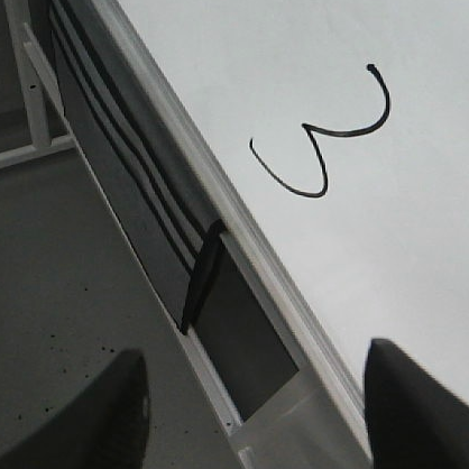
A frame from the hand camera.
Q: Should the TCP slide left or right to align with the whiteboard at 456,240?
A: right
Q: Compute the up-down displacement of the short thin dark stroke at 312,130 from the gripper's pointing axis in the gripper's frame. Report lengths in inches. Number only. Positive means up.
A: +0.6
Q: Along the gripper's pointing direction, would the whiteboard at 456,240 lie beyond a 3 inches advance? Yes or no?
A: yes
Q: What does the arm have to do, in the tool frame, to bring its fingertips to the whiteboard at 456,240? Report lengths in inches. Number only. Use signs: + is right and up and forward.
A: +3.9, -1.1, +6.1
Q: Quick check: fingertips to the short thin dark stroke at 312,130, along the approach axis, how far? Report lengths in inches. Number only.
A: 8.8
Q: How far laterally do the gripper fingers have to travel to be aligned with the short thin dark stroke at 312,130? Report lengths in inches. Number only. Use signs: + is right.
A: +1.3
